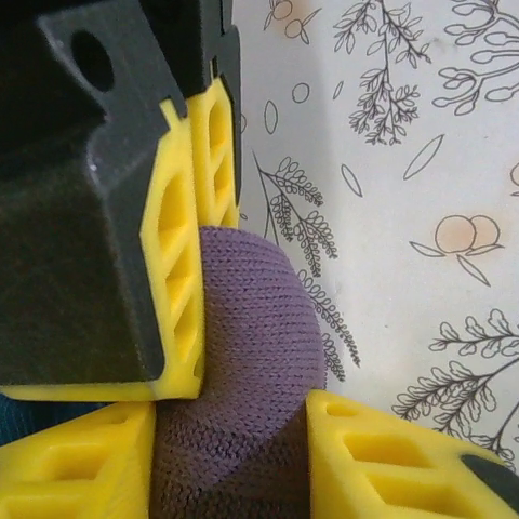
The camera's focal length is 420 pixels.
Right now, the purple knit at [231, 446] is 13 mm from the gripper tips.
